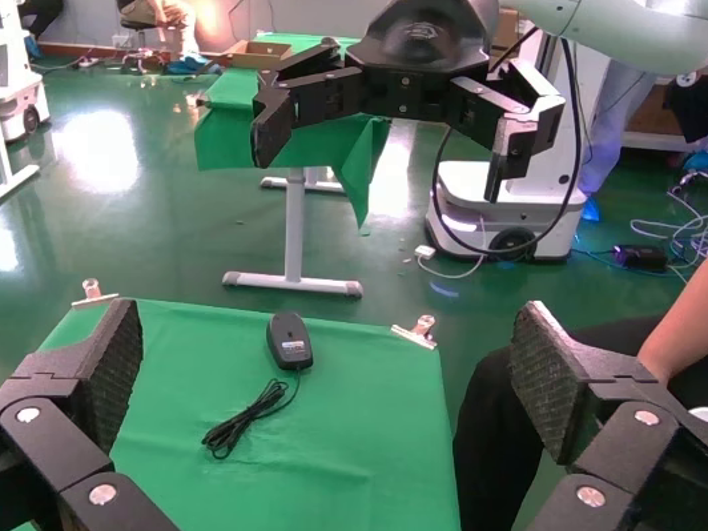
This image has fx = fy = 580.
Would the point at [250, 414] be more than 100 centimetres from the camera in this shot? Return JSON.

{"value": false}

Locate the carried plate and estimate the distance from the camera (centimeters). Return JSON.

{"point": null, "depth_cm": null}

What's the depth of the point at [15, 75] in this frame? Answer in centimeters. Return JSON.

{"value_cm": 322}

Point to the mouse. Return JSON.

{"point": [288, 342]}

